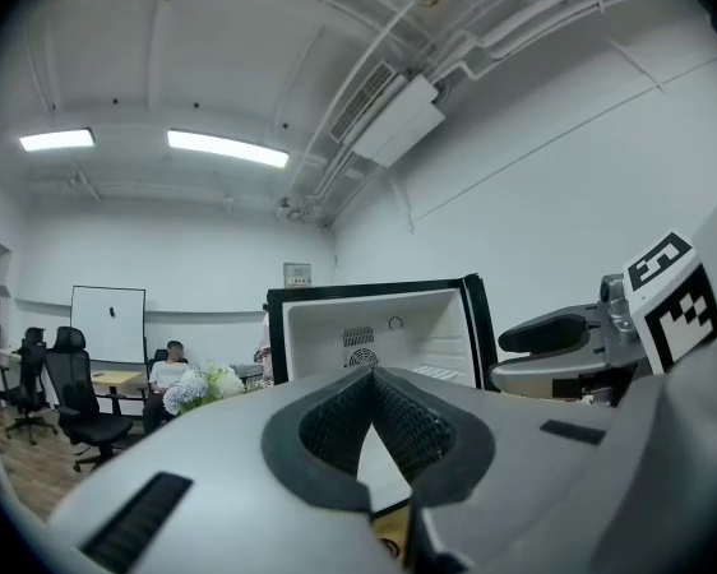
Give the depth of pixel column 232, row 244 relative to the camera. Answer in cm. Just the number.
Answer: 256.0
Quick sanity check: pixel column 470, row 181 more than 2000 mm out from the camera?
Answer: no
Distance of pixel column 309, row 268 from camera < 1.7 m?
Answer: no
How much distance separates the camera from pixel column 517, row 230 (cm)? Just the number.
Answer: 116.2
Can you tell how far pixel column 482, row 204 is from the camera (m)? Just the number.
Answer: 1.369
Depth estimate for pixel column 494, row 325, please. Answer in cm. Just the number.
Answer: 132.4
